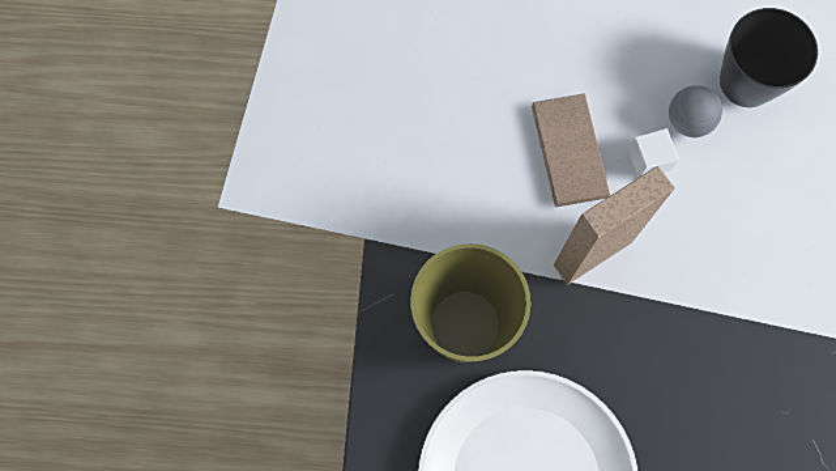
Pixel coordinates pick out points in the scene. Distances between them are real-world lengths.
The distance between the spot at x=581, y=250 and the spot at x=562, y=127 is 14.0 cm.
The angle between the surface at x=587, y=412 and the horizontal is 28 deg.
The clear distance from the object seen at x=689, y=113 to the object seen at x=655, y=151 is 0.9 cm.
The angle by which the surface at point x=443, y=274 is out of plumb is 8 deg.
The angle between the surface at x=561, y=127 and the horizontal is 0 deg.
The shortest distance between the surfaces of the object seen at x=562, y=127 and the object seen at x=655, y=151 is 2.4 cm.
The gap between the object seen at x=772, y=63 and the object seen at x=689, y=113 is 1.3 cm.
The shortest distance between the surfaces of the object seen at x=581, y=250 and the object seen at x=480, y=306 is 4.2 cm.
